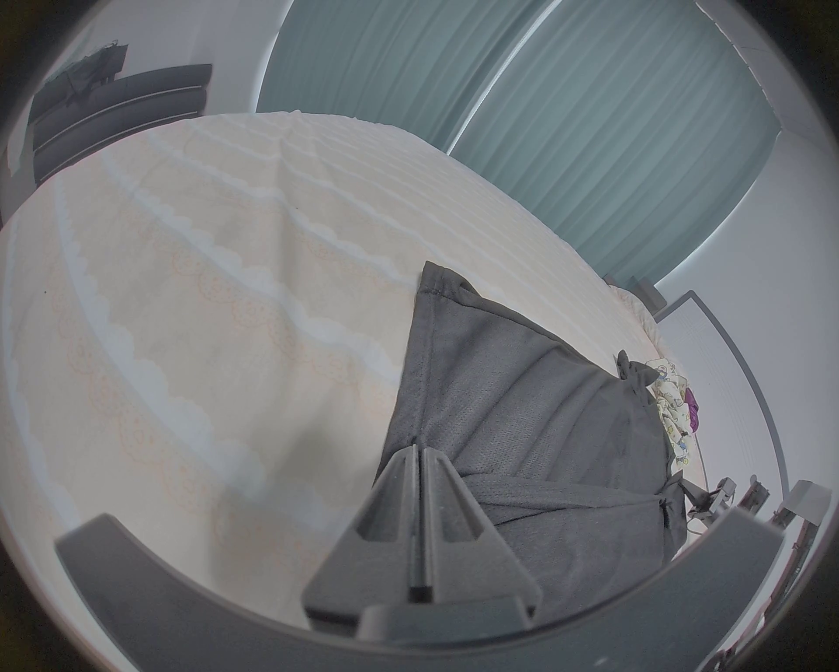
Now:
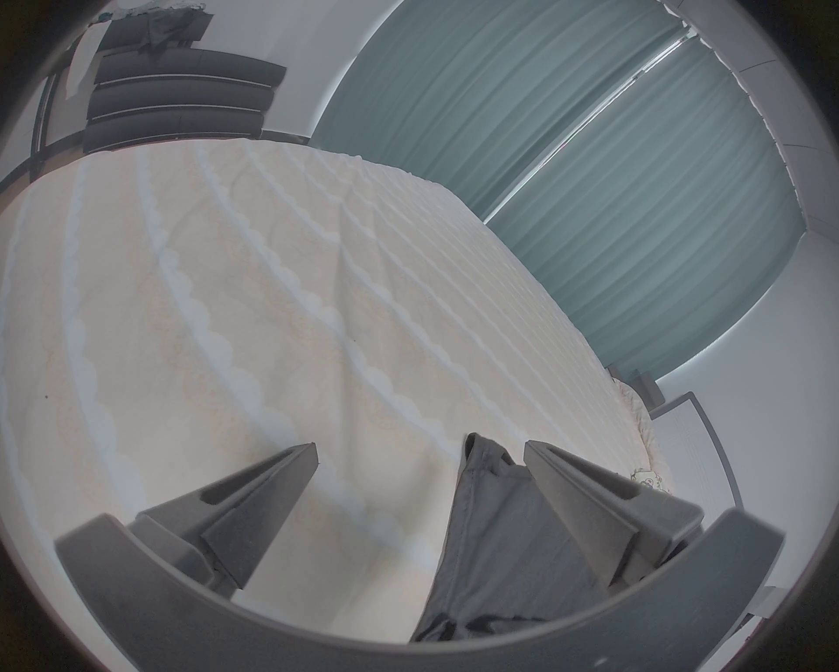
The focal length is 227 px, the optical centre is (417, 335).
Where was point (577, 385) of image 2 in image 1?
[564, 274]
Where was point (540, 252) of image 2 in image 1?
[510, 172]
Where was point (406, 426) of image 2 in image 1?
[352, 260]
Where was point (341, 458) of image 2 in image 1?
[283, 276]
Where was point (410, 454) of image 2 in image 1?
[357, 279]
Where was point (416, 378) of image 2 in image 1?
[362, 232]
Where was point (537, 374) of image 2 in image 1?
[510, 253]
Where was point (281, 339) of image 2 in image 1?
[233, 212]
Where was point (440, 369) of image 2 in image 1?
[389, 229]
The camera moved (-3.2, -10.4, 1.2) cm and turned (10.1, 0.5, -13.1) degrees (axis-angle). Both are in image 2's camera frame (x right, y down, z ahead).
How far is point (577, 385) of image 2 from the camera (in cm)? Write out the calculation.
Same point in image 1: (564, 274)
Lens distortion: too large to triangulate
Depth ≈ 49.7 cm
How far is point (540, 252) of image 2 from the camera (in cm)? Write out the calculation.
Same point in image 1: (510, 172)
Lens distortion: too large to triangulate
Depth ≈ 125.5 cm
